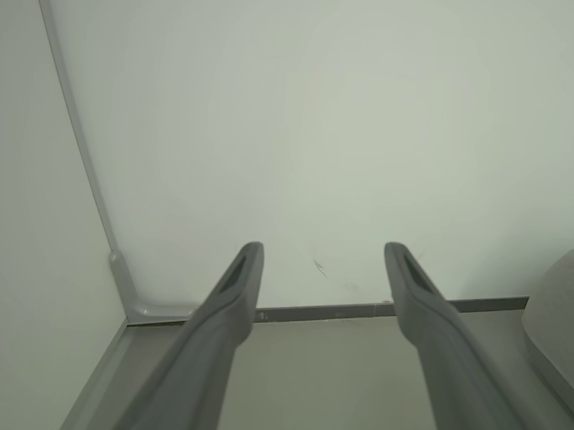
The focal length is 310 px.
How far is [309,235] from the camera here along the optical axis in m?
0.790

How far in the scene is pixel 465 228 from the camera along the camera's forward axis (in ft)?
2.464

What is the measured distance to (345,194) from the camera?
0.740 meters

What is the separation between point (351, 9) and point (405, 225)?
49.6 centimetres

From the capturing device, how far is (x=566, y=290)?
527 mm

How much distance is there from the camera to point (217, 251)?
0.823m

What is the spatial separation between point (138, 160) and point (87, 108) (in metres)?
0.142

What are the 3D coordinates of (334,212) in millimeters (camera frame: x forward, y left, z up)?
(760, -122, 5)

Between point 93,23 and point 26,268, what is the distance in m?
0.481

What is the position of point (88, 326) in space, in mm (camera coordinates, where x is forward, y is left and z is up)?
(696, 429, -243)

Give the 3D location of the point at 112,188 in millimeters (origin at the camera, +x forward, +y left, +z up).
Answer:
(776, 408, 60)

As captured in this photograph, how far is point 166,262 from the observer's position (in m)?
0.841

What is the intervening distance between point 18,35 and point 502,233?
3.687ft

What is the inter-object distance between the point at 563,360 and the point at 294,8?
0.888 meters

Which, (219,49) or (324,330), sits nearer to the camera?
(219,49)

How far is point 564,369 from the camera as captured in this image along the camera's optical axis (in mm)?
509

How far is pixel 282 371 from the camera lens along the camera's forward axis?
733 millimetres

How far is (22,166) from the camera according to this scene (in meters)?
0.575

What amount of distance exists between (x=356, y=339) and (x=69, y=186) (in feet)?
2.509

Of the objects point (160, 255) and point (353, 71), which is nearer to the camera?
point (353, 71)

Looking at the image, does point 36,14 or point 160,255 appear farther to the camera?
point 160,255
